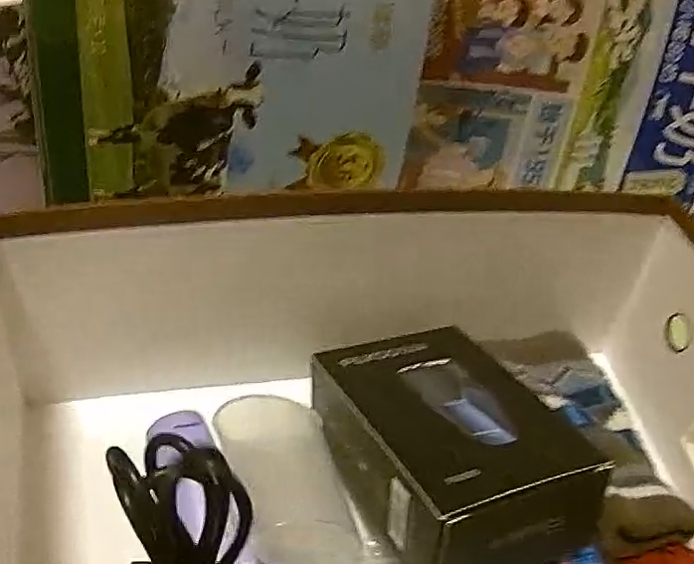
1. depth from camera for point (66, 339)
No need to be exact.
32 cm
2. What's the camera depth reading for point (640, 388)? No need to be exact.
41 cm
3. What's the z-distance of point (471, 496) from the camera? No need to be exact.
25 cm
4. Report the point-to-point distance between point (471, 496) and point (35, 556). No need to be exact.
18 cm
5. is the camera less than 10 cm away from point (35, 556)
no
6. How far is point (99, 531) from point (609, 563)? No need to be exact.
24 cm
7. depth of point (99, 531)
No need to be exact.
30 cm
